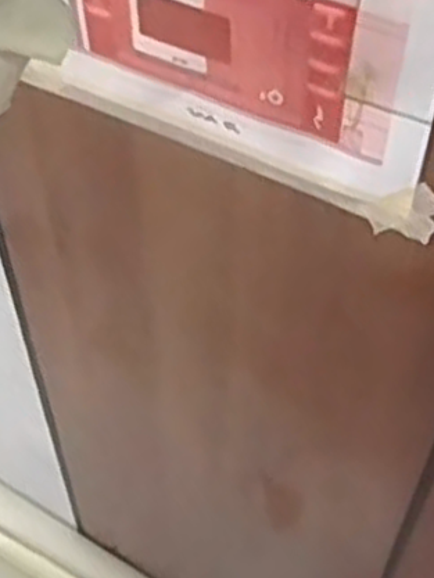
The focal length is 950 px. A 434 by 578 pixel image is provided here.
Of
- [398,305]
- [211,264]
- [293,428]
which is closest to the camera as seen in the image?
[398,305]

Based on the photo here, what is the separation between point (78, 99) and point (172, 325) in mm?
261

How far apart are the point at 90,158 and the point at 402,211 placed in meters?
0.26

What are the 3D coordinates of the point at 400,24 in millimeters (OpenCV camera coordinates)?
(96, -140, 508)

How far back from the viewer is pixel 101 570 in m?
1.51

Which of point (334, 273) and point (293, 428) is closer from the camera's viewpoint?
point (334, 273)

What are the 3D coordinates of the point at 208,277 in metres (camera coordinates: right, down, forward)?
(-0.007, -0.009, 0.798)

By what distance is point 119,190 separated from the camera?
767 mm

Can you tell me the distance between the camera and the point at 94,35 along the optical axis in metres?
0.64

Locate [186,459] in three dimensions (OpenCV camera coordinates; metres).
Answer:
(-0.037, 0.202, 1.122)

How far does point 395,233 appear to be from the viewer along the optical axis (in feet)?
2.08

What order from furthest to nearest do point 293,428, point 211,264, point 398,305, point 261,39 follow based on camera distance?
point 293,428, point 211,264, point 398,305, point 261,39

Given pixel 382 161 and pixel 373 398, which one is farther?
pixel 373 398

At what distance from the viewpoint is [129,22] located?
0.61 m

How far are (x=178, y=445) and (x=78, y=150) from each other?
466mm

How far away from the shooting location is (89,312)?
0.96m

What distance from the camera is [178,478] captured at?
1.19 m

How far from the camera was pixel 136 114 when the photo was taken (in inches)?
26.76

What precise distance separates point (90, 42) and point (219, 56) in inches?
4.24

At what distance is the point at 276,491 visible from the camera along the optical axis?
101.9cm

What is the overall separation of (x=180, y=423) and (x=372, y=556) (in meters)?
0.24

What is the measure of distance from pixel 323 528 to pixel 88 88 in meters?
0.56

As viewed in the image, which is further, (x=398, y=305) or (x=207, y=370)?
(x=207, y=370)
